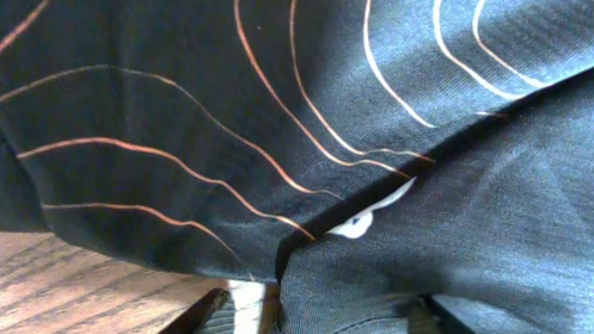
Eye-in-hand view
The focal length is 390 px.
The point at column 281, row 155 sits 7.5 centimetres from the camera.
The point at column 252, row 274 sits 8.7 centimetres from the camera.
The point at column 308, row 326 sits 9.0 centimetres from the camera.
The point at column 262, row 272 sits 8.7 centimetres from the camera.
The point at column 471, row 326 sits 9.1 centimetres from the camera.
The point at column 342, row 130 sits 7.2 centimetres from the camera.
